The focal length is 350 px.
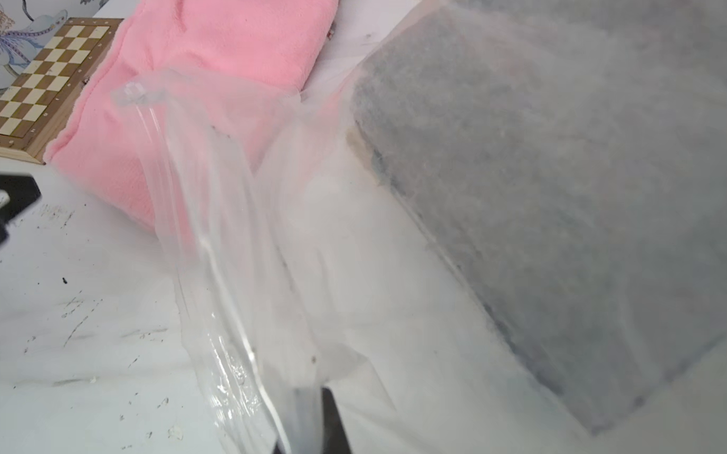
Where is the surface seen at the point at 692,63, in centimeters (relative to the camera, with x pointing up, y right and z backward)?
(7.8, 16.3, -20.3)

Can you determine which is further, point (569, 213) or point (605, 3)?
point (605, 3)

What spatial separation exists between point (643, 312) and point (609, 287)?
0.052ft

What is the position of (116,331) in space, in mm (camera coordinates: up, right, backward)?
(-90, -227, -298)

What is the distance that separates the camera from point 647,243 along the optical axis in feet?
0.61

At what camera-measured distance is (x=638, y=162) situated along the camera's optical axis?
19.3 cm

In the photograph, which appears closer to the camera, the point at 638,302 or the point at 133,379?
the point at 638,302

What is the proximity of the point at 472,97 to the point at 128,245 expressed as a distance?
34.2 cm

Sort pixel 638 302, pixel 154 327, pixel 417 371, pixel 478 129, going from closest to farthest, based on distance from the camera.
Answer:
pixel 638 302, pixel 478 129, pixel 417 371, pixel 154 327

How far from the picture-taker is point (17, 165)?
401 mm

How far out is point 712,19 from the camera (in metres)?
0.21

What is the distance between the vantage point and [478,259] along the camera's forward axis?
0.694 feet

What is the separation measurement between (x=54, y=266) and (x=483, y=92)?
429 mm

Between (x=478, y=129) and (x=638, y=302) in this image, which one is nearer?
(x=638, y=302)

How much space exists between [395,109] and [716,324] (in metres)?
0.18

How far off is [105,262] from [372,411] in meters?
0.29

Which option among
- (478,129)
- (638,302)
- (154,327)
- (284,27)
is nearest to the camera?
(638,302)

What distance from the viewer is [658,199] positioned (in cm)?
18.8

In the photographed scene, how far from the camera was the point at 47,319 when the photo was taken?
1.005 ft

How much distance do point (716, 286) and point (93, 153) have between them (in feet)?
1.57

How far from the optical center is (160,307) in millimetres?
306

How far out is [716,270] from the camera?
181mm

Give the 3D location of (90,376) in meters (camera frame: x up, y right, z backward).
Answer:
(-0.122, -0.239, -0.282)
